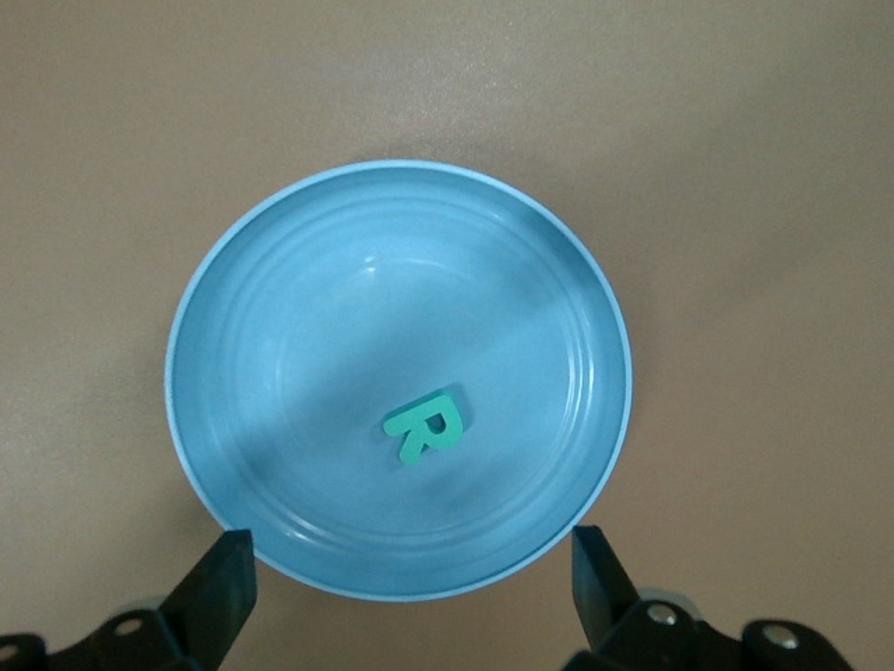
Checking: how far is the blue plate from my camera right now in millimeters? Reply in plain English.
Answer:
Somewhere near 240 mm.
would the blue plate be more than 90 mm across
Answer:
yes
